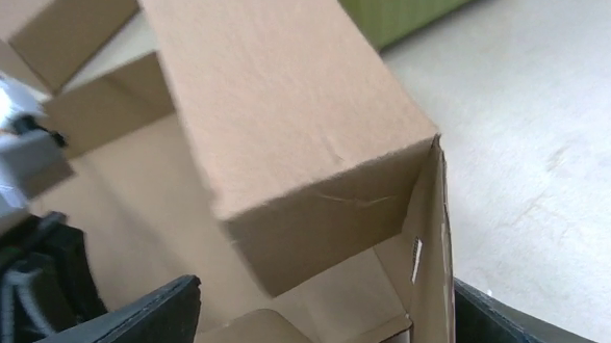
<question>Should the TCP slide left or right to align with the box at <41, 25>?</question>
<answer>Left, no doubt.</answer>
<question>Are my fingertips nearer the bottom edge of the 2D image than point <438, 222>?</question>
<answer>Yes.</answer>
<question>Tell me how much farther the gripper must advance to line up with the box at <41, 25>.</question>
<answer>Around 300 mm forward.</answer>
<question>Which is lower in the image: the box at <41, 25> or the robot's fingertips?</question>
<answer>The robot's fingertips are lower in the image.</answer>
